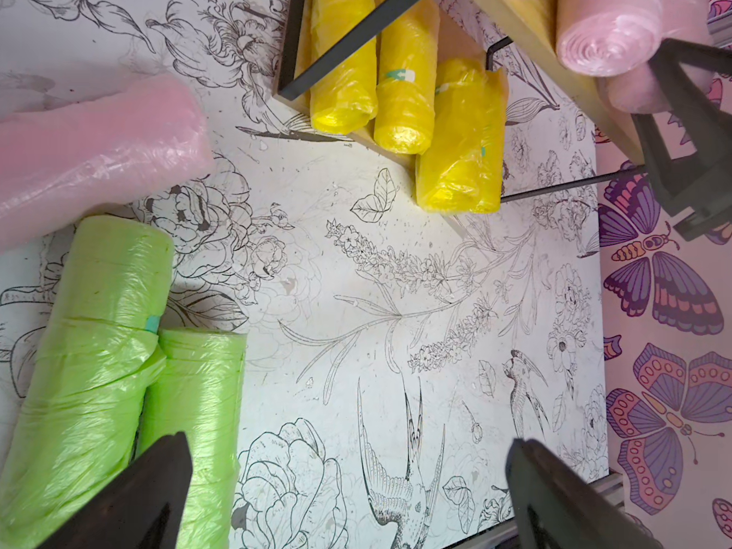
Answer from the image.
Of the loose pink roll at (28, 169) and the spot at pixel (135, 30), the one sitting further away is the spot at pixel (135, 30).
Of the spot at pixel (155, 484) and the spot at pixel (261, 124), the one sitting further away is the spot at pixel (261, 124).
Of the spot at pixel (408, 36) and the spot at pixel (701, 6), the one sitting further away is the spot at pixel (408, 36).
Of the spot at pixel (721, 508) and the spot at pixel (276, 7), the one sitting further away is the spot at pixel (721, 508).
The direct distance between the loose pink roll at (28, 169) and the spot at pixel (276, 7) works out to two hundred twenty-seven millimetres.
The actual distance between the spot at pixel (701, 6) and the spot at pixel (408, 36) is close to two hundred five millimetres.
